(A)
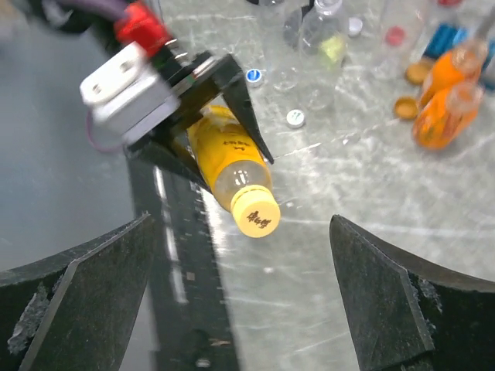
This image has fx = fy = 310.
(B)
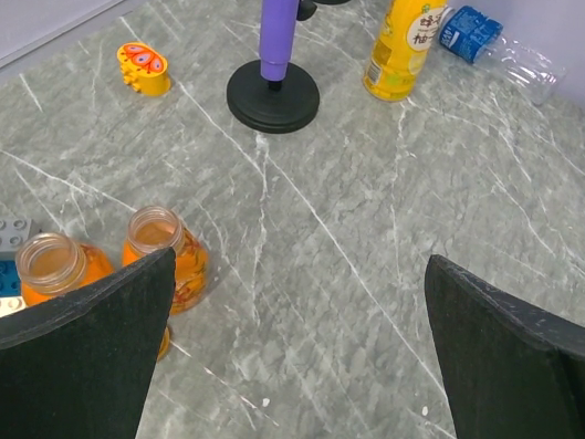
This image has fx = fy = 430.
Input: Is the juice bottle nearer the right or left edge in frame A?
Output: Right.
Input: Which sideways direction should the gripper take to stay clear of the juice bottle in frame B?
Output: Right.
